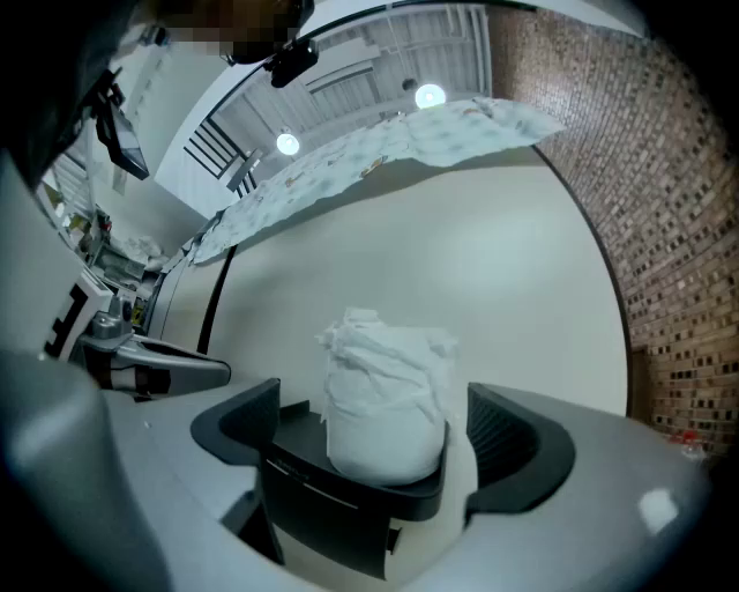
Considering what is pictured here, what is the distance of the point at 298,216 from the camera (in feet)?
1.239

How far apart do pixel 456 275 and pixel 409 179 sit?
0.668 ft

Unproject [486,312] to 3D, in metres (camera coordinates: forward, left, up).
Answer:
(0.157, -0.117, -0.018)

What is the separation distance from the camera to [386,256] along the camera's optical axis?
0.765 ft

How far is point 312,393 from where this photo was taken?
20.4 centimetres

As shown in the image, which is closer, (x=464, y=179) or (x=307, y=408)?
(x=307, y=408)

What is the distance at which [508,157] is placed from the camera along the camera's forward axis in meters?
0.206

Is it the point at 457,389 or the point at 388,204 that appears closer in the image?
the point at 457,389

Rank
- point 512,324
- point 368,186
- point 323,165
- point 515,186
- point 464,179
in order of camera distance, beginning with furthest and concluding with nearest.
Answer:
point 323,165, point 368,186, point 464,179, point 515,186, point 512,324

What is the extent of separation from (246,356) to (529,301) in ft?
1.460

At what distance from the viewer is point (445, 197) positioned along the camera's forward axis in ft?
0.750

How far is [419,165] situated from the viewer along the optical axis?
264 millimetres

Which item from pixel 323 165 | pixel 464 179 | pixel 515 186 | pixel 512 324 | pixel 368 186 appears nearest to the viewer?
pixel 512 324

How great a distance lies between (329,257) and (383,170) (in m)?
0.190

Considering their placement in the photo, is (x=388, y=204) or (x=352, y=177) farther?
(x=352, y=177)

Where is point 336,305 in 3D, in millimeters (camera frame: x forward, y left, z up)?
(237, 48, -15)

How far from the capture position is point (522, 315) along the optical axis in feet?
0.461

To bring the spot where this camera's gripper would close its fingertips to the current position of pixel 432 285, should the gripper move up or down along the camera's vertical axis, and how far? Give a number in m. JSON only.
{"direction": "up", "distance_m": 0.064}

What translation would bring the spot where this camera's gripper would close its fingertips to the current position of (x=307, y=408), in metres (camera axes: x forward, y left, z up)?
(0.088, 0.075, -0.094)

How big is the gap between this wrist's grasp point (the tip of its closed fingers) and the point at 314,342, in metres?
0.144

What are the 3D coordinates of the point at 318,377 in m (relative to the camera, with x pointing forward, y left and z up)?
(0.209, 0.069, -0.108)

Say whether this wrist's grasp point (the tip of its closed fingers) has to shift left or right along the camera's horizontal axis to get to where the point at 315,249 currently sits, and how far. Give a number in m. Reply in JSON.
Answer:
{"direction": "left", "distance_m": 0.094}

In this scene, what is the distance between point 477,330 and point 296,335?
0.789 feet

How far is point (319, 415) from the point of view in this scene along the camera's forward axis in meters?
0.185

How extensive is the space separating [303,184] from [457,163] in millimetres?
389

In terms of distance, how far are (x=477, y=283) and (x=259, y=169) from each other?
419.7cm

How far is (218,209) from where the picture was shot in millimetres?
1596
